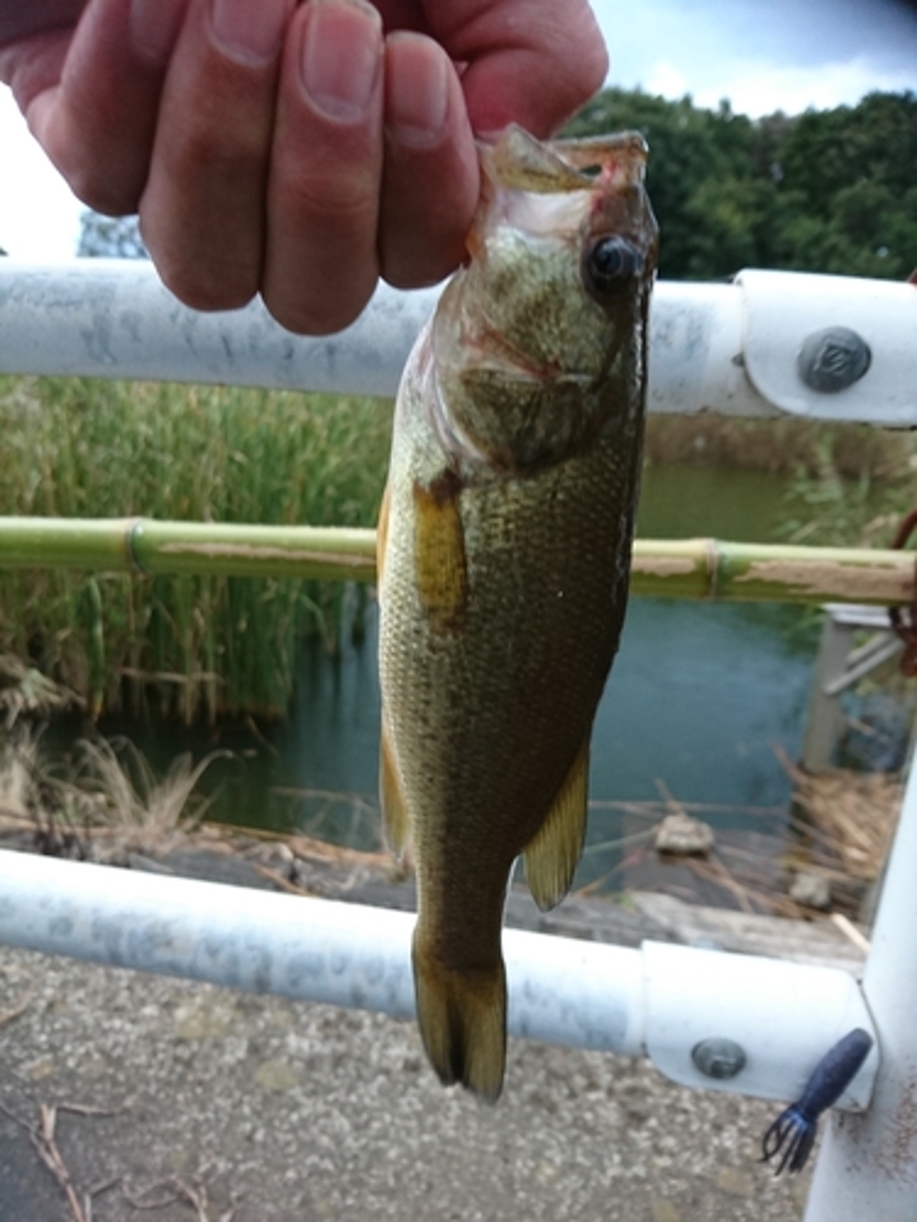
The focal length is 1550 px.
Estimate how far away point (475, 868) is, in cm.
45.7
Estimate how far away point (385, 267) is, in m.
0.38
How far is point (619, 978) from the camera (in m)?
0.53
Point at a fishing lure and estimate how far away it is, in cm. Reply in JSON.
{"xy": [815, 1103], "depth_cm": 51.6}
